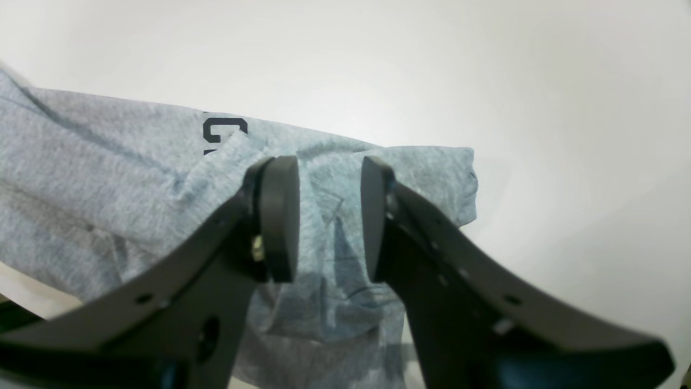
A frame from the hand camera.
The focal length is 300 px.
**How much distance lies between the T-shirt at (x=107, y=179) and the spot at pixel (x=392, y=163), point to point (mm)?**
approx. 200mm

**what is distance of the T-shirt at (x=107, y=179) to the camera
Answer in mm.**
approx. 203mm

**Could you tell me how far apart the spot at pixel (x=420, y=314) and the spot at pixel (x=46, y=177) really are (mm)?**
approx. 268mm

